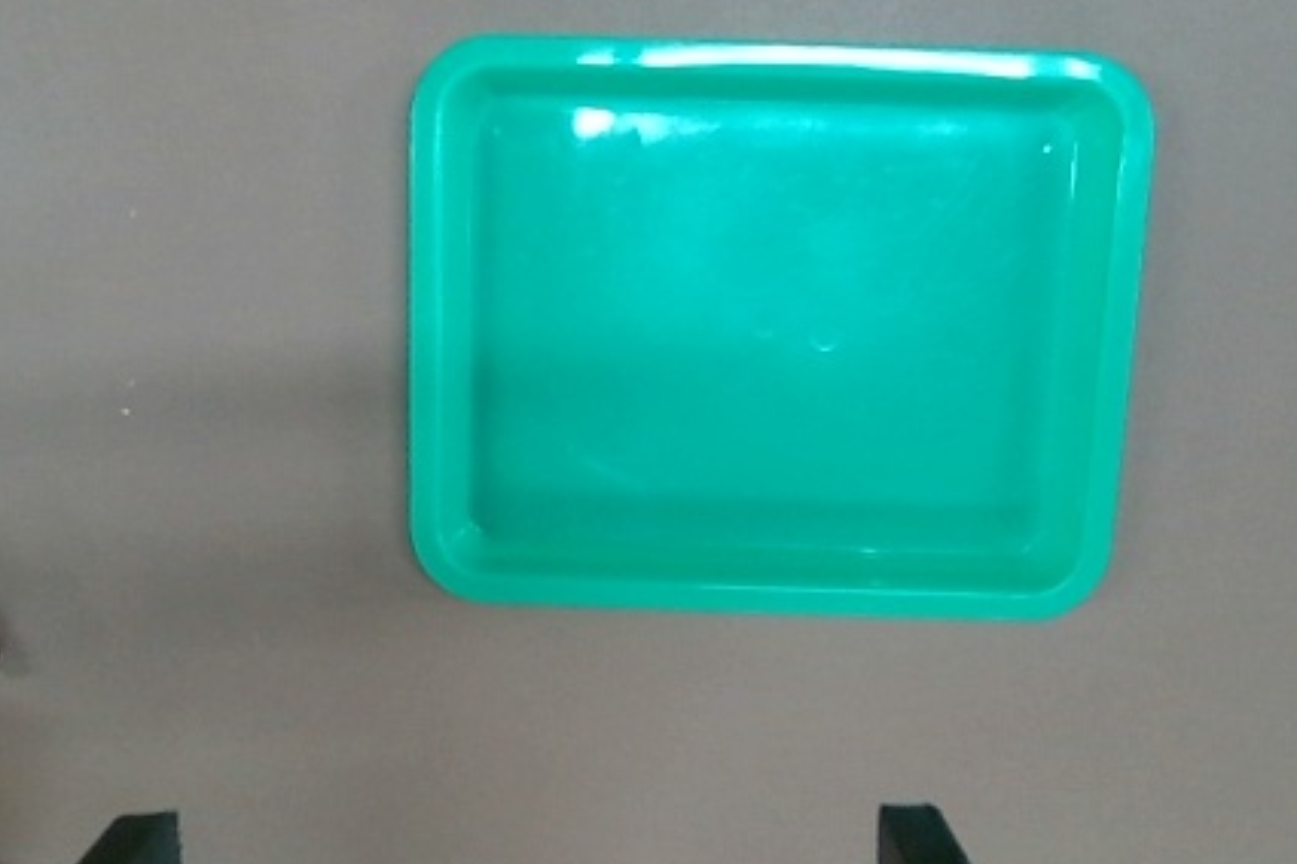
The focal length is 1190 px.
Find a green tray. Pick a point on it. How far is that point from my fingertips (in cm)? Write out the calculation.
Where the fingertips would meet: pixel (531, 828), depth ≈ 16.4 cm
Green tray: pixel (773, 315), depth ≈ 56.8 cm
Ahead = object depth - fingertip depth = 56.8 - 16.4 = 40.4 cm
Right of the fingertips ≈ 9.0 cm
Down from the fingertips ≈ -9.9 cm
Straight-line distance = sqrt(ahead^2 + right^2 + down^2) = sqrt(40.4^2 + 9.0^2 + (-9.9)^2) = 42.6 cm
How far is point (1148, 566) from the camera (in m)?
0.584
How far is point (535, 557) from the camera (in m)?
0.579
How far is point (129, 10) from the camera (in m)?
0.551
